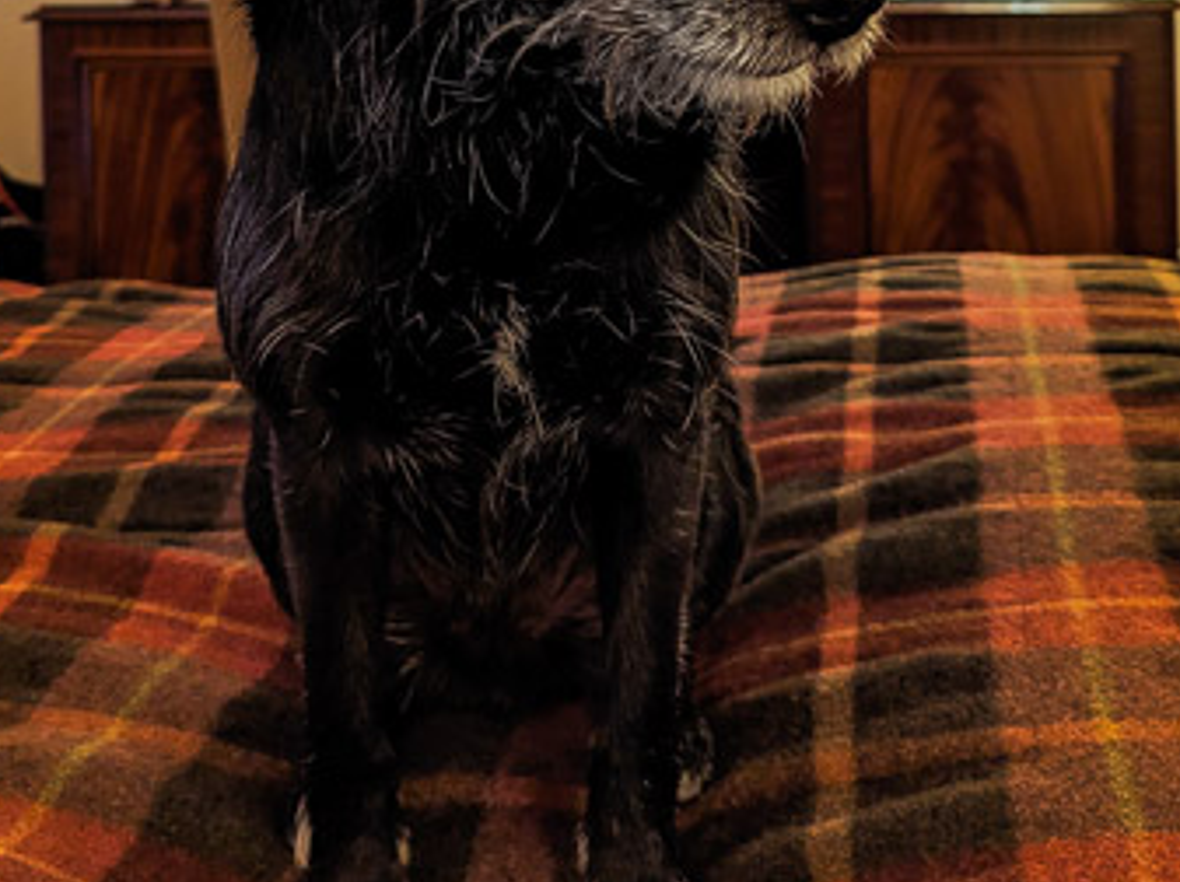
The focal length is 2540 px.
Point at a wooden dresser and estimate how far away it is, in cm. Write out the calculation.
Position in the image: (824, 187)
Edge pixels: (47, 145), (1171, 134)
Size in pixels = √((1171 − 47)² + (145 − 134)²) = 1124 px
True size ≈ 137.4 cm
Depth = focal length × true size / size in pixels = 2540 × 137.4 / 1124 = 310.5 cm
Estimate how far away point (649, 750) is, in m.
1.582
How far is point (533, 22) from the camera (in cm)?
155.0
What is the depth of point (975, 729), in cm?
161.2
